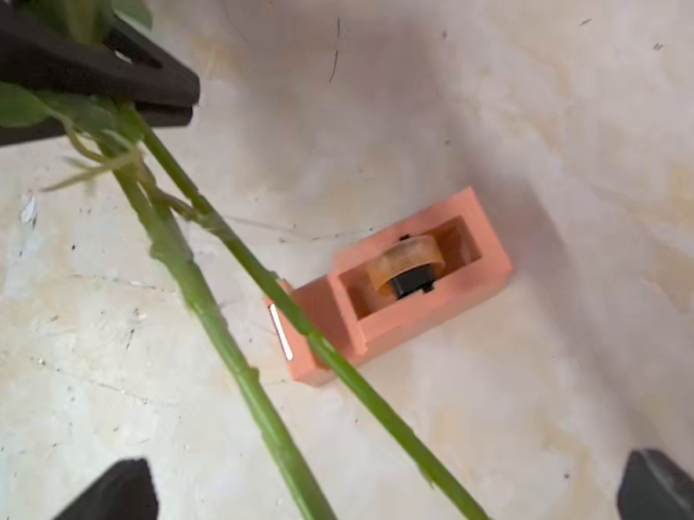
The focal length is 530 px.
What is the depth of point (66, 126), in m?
0.157
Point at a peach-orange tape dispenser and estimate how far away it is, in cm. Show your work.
Location: (431, 265)
Edges: (376, 233), (427, 329)
Size in pixels = √((427 − 376)² + (329 − 233)²) = 109 px
Actual size ≈ 4.9 cm
Depth = focal length × actual size / size in pixels = 530 × 4.9 / 109 = 23.8 cm
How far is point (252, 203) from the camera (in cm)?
33.1
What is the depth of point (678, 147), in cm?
32.6
